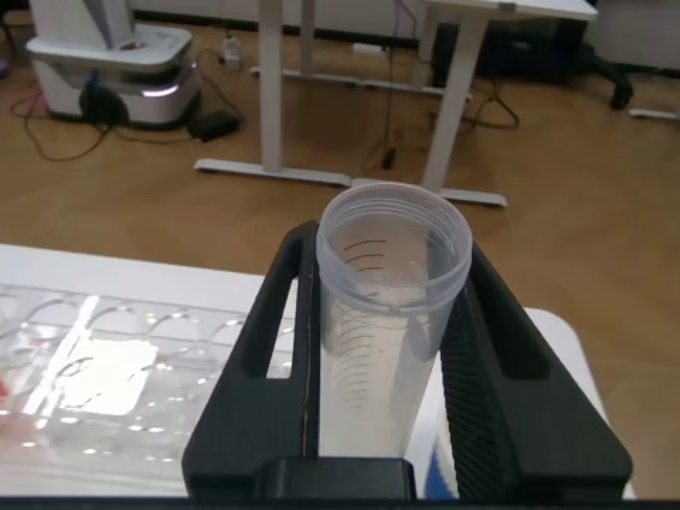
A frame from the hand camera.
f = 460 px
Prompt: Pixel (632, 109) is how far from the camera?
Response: 2.54 m

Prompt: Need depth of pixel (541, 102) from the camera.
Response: 2.50 m

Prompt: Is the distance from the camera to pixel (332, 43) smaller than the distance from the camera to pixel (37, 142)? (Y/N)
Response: N

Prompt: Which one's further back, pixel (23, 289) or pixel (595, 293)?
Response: Pixel (595, 293)

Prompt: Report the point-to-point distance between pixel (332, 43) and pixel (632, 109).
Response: 1.81 m

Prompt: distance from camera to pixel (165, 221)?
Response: 1.52 m

